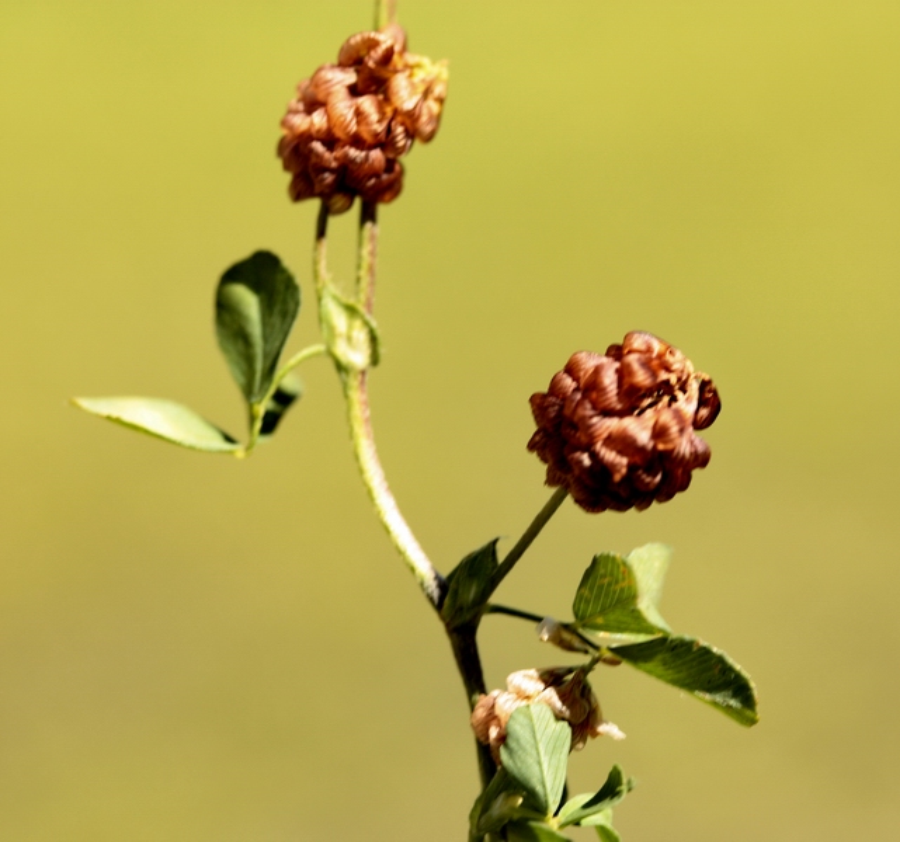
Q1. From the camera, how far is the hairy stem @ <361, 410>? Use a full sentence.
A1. The distance from the camera to the hairy stem @ <361, 410> is 114 millimeters.

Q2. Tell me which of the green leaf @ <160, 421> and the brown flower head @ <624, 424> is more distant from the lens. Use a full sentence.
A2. Of the green leaf @ <160, 421> and the brown flower head @ <624, 424>, the one sitting further away is the green leaf.

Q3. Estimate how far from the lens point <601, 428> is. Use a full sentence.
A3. The image puts point <601, 428> at a depth of 98 millimeters.

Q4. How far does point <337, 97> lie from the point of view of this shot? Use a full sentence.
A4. From where the picture was taken, point <337, 97> is about 116 millimeters away.

